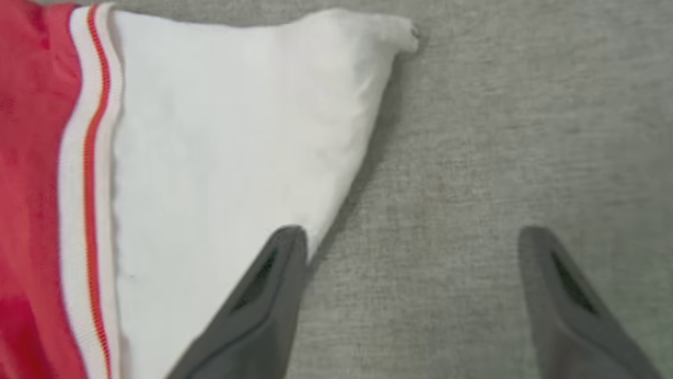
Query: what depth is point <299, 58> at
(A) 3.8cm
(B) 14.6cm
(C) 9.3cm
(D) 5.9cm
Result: B
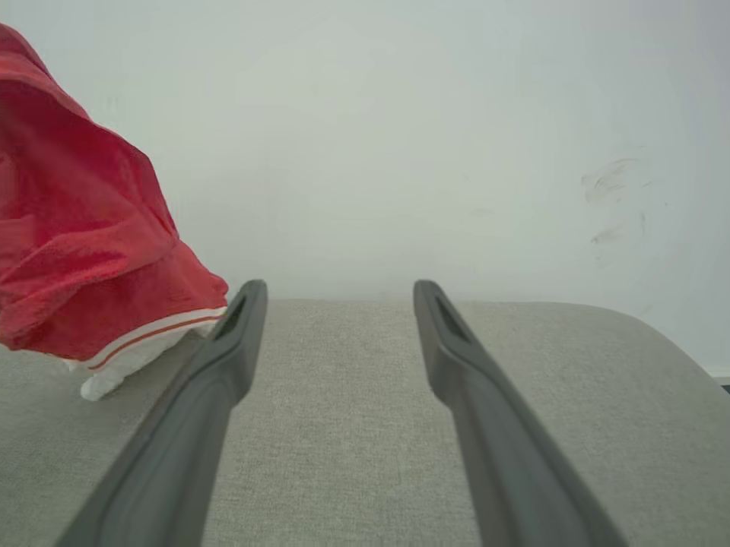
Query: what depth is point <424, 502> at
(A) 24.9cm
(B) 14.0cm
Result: A
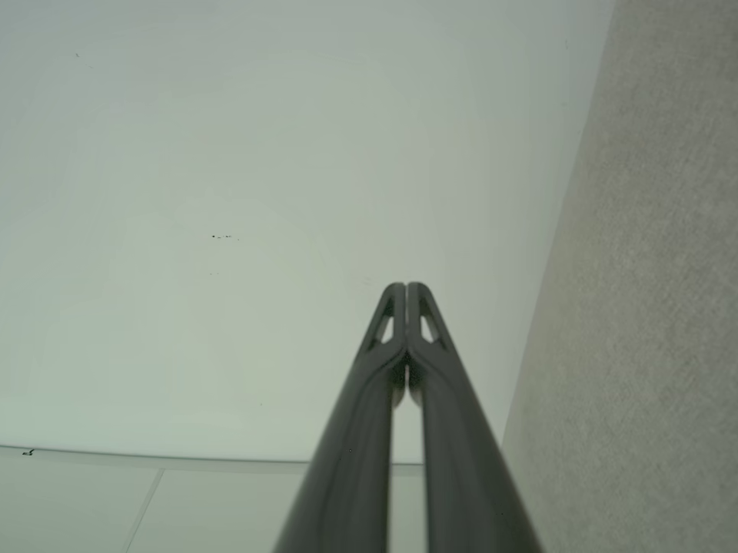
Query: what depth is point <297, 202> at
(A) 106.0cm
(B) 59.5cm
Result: B
